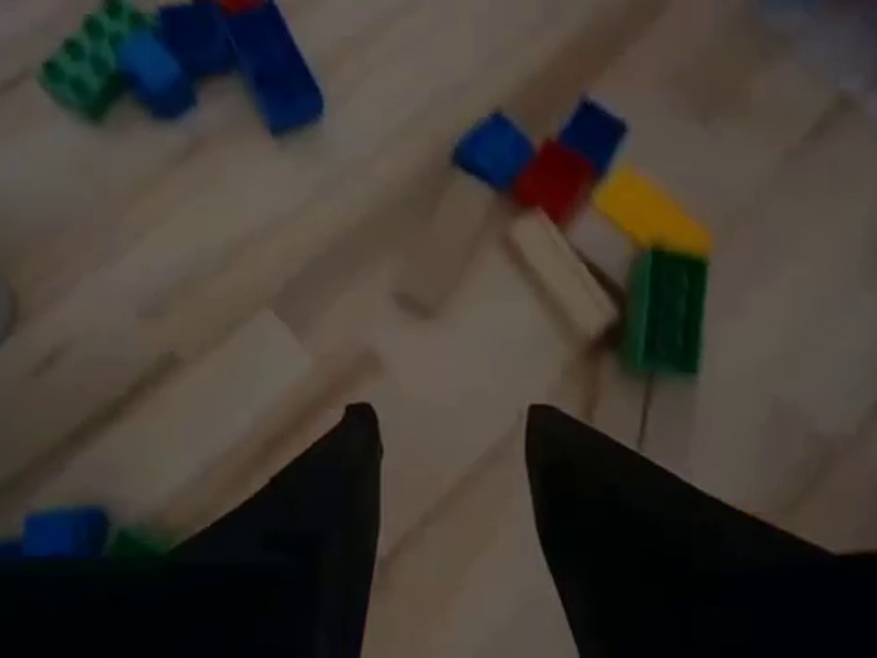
Scanning this photo from bottom to top, which of the blue brick seen at 496,147 or the green brick seen at 669,275 do you reach last? Answer: The blue brick
Turning the picture a quarter turn counterclockwise, is the blue brick seen at 496,147 then above or below the green brick seen at 669,275? Answer: Below
If the blue brick seen at 496,147 and the green brick seen at 669,275 traded places, would the blue brick seen at 496,147 end up to the left or right of the green brick seen at 669,275? Answer: Right
